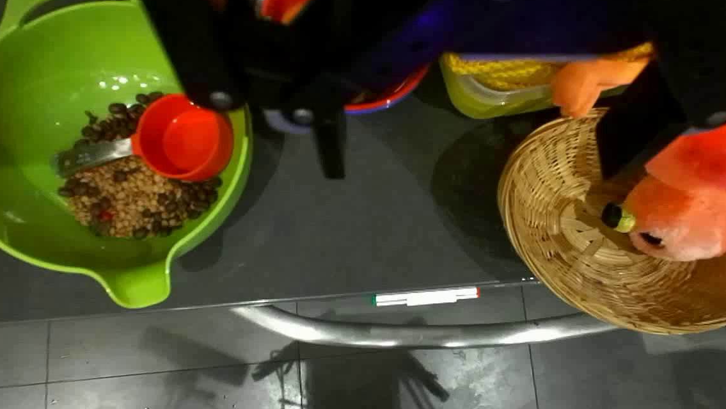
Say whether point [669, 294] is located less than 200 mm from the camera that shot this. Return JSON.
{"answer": false}

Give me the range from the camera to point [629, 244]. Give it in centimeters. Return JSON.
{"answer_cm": 49.1}

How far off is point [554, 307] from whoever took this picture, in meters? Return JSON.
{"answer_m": 1.309}

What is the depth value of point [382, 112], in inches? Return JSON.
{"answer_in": 20.6}

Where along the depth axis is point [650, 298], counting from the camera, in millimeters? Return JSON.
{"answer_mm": 452}

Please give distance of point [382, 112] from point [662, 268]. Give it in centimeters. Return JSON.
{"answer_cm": 33.5}

